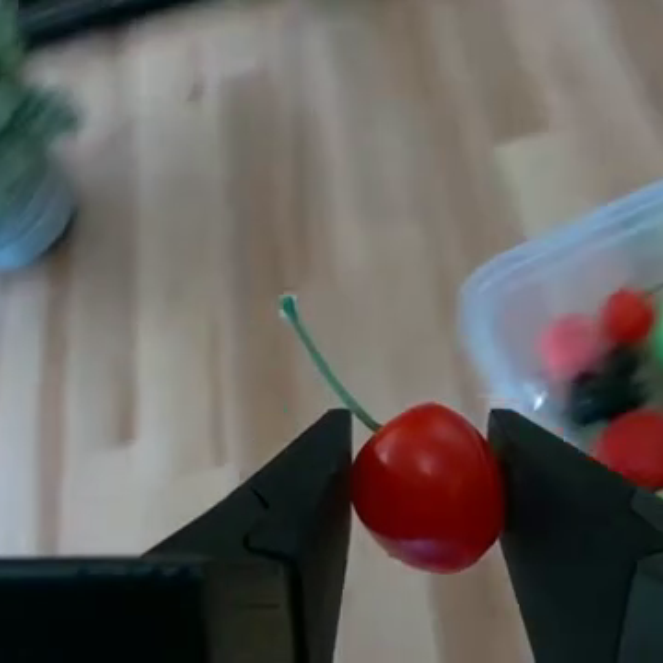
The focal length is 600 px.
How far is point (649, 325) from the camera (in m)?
0.265
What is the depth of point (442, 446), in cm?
9.0
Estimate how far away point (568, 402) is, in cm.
27.0
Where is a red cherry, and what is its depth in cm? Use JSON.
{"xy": [627, 312], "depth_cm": 26.7}
